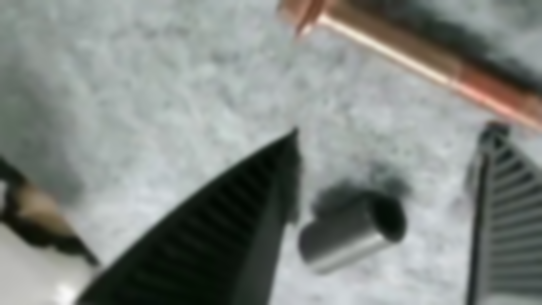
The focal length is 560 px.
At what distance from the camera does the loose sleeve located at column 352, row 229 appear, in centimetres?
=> 16.8 cm
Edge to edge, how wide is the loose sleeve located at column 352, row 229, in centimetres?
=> 1.8 cm
